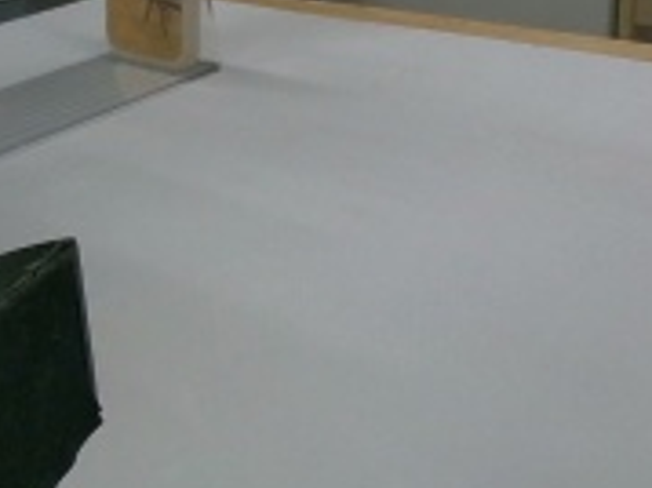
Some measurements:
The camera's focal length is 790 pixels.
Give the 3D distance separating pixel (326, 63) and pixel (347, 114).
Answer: Around 85 mm.
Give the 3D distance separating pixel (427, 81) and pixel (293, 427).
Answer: Around 268 mm.
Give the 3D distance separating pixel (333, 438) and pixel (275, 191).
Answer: Around 148 mm.
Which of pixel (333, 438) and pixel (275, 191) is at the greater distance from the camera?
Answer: I'd go with pixel (275, 191).
